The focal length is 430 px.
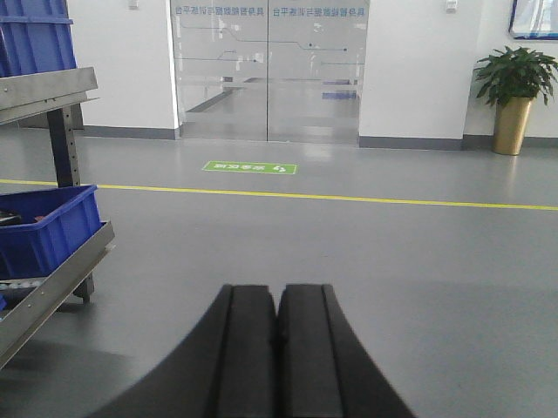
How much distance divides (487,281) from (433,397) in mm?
782

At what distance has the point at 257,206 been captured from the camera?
2640 millimetres

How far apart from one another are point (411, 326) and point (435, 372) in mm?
222

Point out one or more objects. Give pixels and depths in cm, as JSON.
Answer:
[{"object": "metal rack", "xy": [52, 286], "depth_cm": 120.5}, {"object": "blue bin", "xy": [44, 228], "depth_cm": 121.0}]

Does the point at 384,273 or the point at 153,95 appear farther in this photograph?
the point at 153,95

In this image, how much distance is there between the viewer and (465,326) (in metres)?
1.574

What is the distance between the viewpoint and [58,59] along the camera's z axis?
125.8 cm

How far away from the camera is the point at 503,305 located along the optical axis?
1702 millimetres

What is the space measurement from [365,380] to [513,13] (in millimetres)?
4549

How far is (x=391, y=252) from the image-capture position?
6.870 feet

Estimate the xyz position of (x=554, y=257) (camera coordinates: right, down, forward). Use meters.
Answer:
(1.362, 0.320, 2.067)

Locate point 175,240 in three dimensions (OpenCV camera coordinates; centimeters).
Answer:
(-47.5, 25.9, 220.0)

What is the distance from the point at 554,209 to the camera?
263.3 cm

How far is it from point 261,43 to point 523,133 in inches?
97.62

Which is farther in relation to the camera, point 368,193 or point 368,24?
point 368,24

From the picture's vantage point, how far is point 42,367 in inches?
53.83

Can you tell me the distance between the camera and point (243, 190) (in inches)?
114.70

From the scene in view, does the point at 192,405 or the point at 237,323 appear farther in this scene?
the point at 237,323
